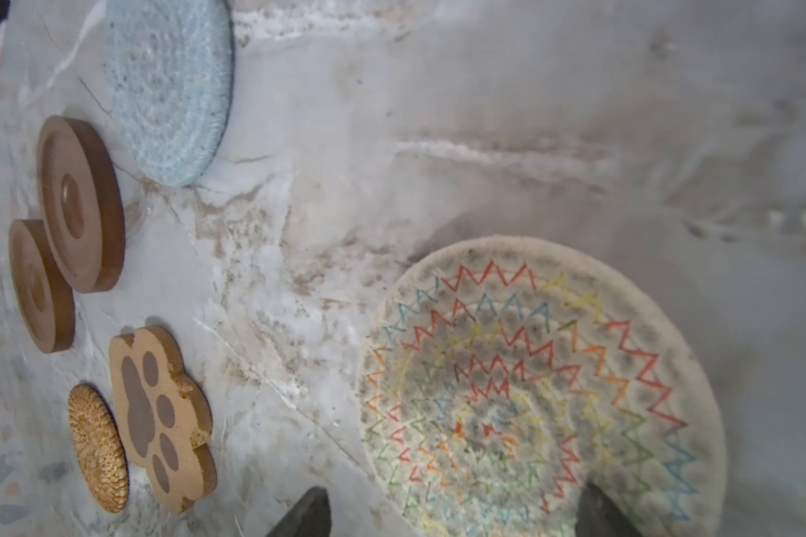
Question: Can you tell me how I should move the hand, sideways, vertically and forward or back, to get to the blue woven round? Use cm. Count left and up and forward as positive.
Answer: 13.0, 11.8, 12.9

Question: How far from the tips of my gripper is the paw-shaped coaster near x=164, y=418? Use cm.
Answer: 21.8

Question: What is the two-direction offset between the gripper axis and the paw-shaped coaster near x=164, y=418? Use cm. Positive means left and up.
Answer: 17.9, -6.9

